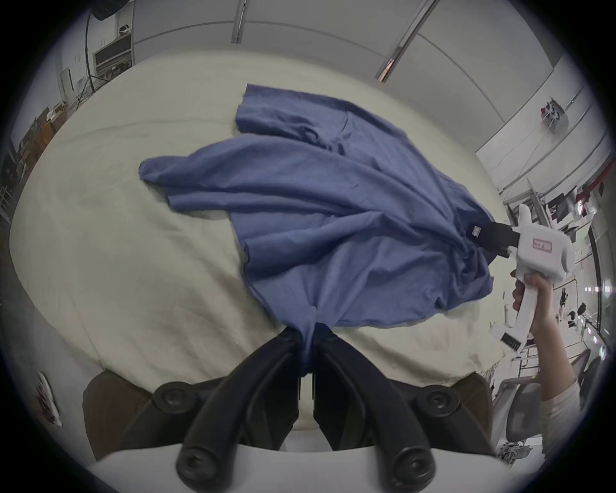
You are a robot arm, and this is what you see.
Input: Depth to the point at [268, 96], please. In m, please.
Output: Approximately 0.237 m.
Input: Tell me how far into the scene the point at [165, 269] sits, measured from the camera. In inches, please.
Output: Estimated at 5.4 in.
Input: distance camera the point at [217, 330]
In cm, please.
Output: It's about 13.7 cm away.
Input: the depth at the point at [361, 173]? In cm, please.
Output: Close to 20.8 cm.
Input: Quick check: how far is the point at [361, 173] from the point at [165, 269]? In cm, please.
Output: Somewhere around 24.0 cm.
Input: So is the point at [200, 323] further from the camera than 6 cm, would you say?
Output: Yes.
